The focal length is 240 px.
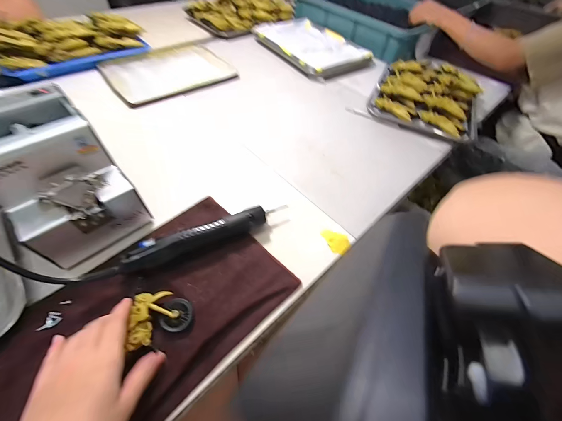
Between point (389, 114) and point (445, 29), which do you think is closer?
point (389, 114)

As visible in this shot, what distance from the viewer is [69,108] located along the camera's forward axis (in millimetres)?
303

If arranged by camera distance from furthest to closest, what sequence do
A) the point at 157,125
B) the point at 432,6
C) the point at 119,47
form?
the point at 432,6
the point at 119,47
the point at 157,125

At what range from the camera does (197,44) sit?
29.45 inches

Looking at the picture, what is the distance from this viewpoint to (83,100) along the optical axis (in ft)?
1.69

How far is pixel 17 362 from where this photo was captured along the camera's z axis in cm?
25.7

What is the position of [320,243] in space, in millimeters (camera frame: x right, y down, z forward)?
(62, 53, 375)

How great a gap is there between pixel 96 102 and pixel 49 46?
0.20m

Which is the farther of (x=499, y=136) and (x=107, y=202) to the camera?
(x=499, y=136)

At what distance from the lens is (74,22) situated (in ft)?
2.11

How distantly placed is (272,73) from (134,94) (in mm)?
356

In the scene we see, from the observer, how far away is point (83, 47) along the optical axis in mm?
593

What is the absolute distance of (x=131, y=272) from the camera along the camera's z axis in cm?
29.3

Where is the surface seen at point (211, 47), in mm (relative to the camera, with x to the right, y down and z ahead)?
(-218, -509, 744)

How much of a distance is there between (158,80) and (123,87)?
0.281 ft

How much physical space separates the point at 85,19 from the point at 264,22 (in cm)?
52.4

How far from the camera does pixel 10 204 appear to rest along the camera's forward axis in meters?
0.28

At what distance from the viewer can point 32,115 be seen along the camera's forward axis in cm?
30.1

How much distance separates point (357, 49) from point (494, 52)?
0.38 meters

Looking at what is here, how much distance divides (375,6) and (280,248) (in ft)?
3.51

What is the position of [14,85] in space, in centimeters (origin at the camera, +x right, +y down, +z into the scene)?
(-60.4, -28.2, 53.9)

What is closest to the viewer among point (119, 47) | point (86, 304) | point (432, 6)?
point (86, 304)

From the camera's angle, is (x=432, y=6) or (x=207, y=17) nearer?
(x=432, y=6)
